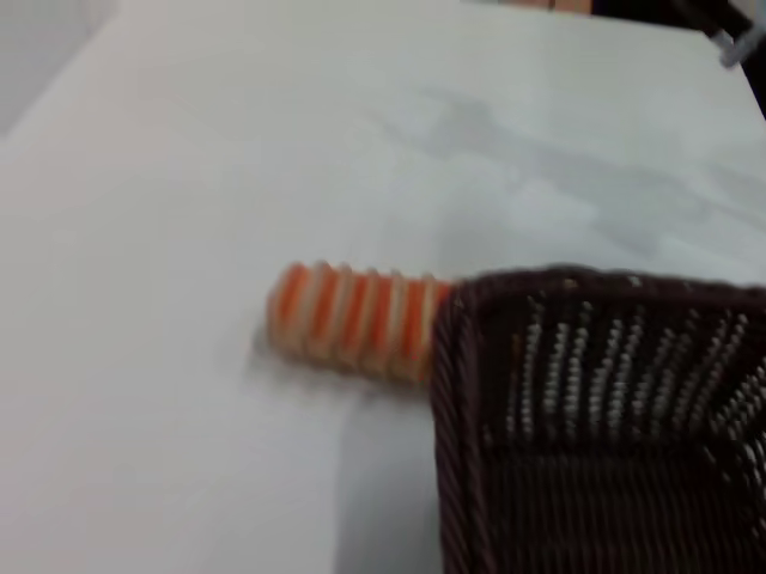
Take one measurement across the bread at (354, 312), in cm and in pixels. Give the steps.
Physical size ≈ 5.7 cm
Opposite edges: (343, 371), (363, 272)
Size in pixels = √((363 − 343)² + (371 − 272)²) = 101 px
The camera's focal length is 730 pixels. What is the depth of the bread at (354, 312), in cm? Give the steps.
Distance = focal length × physical size ÷ size in pixels = 730 × 5.7 ÷ 101 = 41.2 cm
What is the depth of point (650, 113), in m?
0.605
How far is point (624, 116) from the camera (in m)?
0.599
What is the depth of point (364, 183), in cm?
51.5
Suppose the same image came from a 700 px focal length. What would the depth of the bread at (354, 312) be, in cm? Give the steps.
Distance = focal length × physical size ÷ size in pixels = 700 × 5.7 ÷ 101 = 39.5 cm
